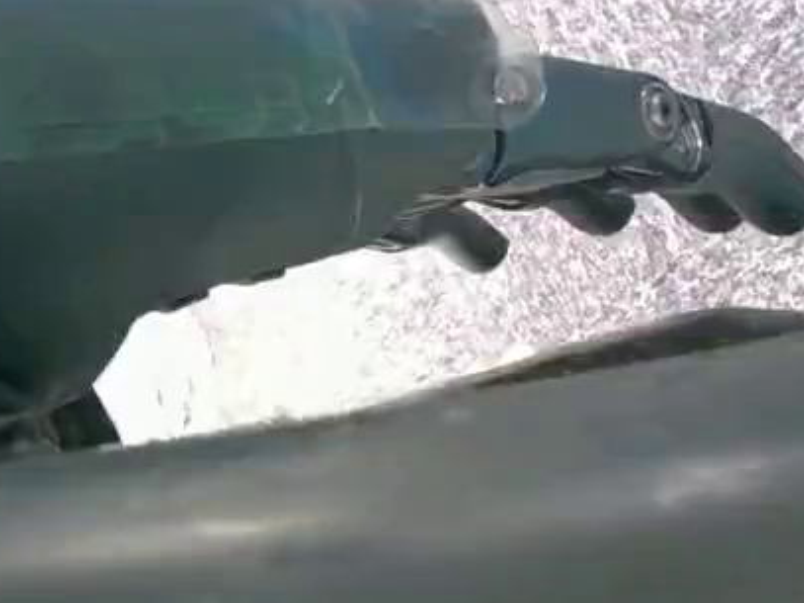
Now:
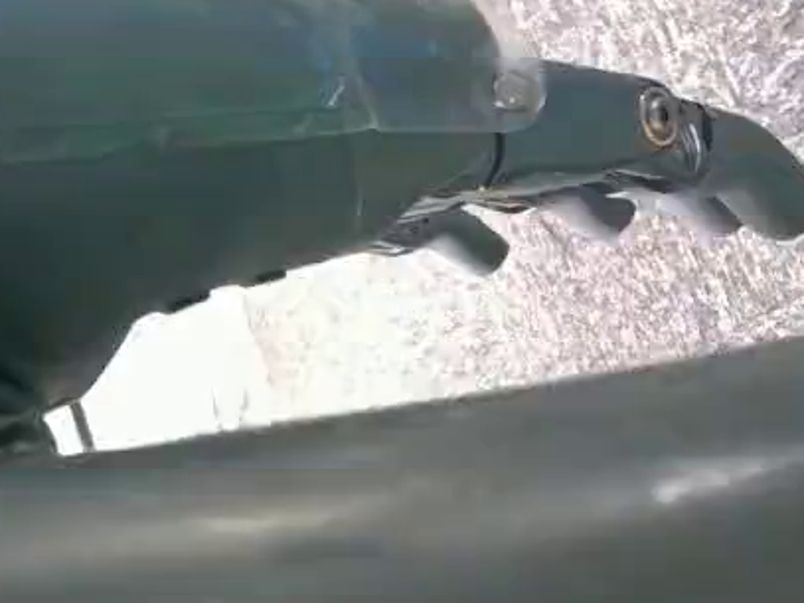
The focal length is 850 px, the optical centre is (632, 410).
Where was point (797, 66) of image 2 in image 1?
out of view
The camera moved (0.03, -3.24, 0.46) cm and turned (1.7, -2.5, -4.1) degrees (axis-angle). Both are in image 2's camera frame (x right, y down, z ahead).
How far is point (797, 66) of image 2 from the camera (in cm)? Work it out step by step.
In image 1: out of view, so can't triangulate
Depth: about 43.4 cm
